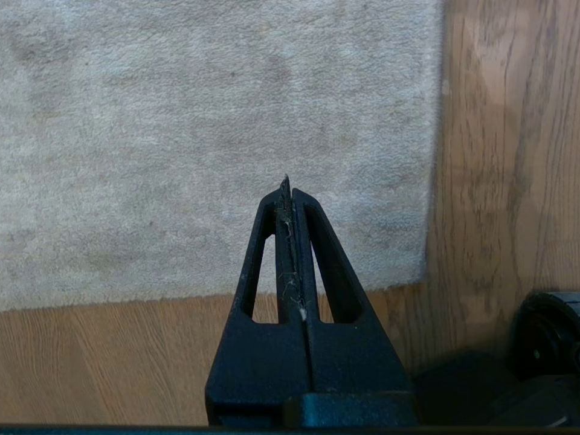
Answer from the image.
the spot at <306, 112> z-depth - 44 cm
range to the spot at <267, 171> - 46 cm
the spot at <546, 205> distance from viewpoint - 50 cm
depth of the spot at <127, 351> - 56 cm
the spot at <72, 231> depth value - 48 cm
